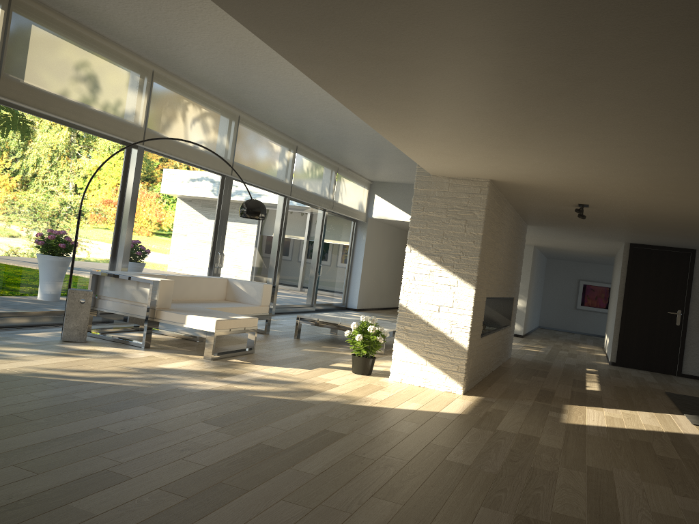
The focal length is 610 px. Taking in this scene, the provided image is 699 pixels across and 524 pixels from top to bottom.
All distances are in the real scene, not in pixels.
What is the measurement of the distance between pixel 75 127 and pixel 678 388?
25.8 ft

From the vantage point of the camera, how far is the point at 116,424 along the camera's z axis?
3.28 meters

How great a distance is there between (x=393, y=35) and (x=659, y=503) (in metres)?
2.70

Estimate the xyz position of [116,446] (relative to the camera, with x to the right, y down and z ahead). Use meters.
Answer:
(-1.13, 0.93, 2.93)

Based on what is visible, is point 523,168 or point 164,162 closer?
point 523,168

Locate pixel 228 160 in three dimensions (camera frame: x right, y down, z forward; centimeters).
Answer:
(-173, -134, 865)

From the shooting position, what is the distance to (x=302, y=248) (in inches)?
454

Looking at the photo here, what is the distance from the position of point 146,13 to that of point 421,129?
3.12 metres

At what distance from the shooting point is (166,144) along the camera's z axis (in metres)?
7.40

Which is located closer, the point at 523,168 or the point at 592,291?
the point at 523,168

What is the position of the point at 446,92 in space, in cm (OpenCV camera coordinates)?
(50, -82, 308)

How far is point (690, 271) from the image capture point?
9207 mm

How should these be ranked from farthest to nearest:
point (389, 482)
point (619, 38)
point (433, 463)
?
point (433, 463) → point (389, 482) → point (619, 38)

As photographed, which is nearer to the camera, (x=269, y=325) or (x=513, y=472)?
(x=513, y=472)

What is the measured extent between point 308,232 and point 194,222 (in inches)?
148

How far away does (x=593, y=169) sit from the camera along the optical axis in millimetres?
4469

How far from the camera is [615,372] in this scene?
28.2ft

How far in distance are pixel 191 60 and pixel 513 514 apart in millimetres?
5761

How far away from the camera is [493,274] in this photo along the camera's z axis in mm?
6313

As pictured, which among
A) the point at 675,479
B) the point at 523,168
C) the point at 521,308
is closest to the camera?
the point at 675,479

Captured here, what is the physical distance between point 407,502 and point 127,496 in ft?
3.89

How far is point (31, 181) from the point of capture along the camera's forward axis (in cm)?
589

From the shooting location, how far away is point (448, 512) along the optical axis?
265 centimetres
